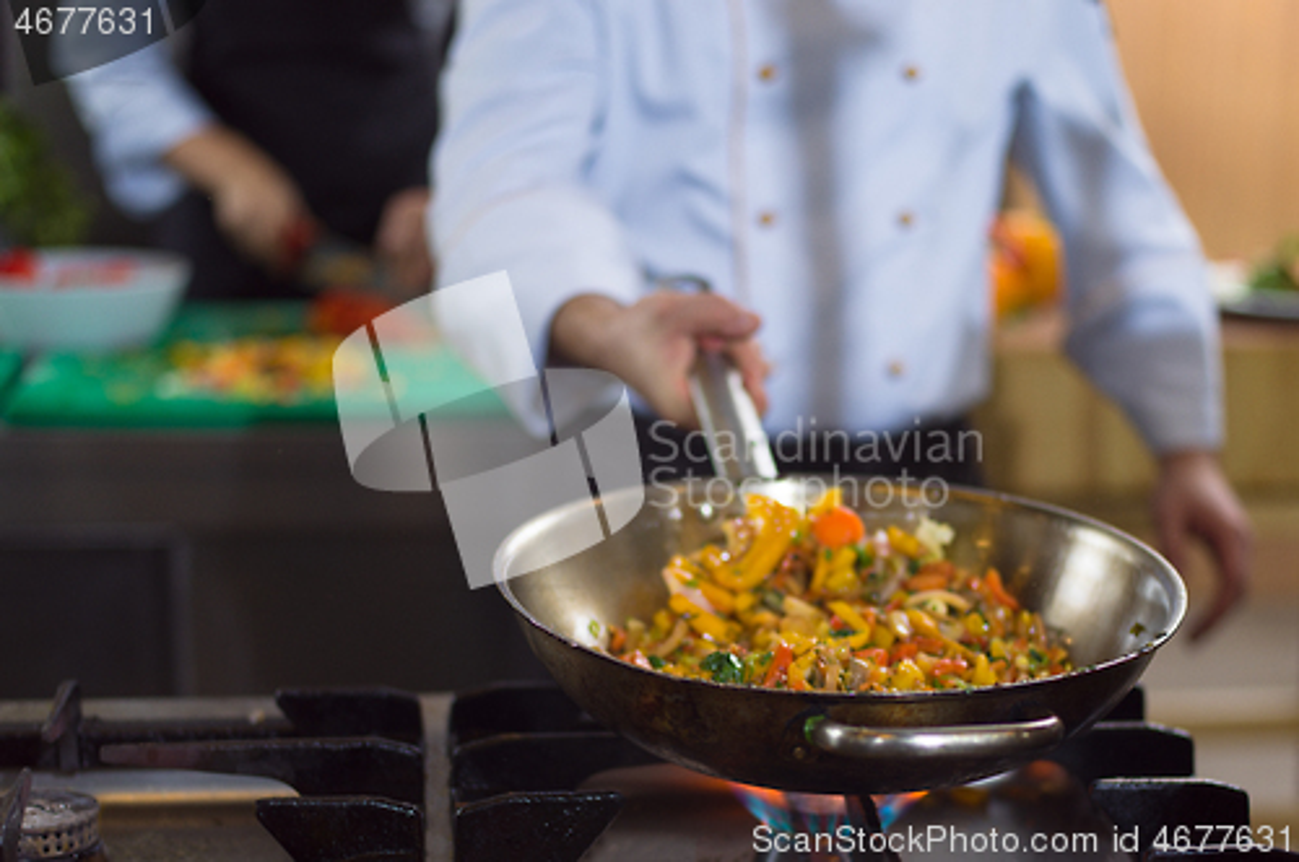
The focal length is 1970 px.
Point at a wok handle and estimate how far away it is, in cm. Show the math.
Pixel: (939, 741)
Edge pixels: (809, 741), (1063, 736)
Size in the image = sqrt((1063 - 809)^2 + (741 - 736)^2) = 254 px
Real size: about 11.9 cm
Depth = focal length * real size / size in the image = 1970 * 11.9 / 254 = 92.3 cm
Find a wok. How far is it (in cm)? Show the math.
Pixel: (811, 723)
Edge pixels: (510, 603), (1160, 645)
Size in the image = sqrt((1160 - 510)^2 + (645 - 603)^2) = 651 px
Real size: about 33.9 cm
Depth = focal length * real size / size in the image = 1970 * 33.9 / 651 = 102.6 cm
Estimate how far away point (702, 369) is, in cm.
126.3
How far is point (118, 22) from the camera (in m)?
1.157
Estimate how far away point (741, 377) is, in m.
1.272
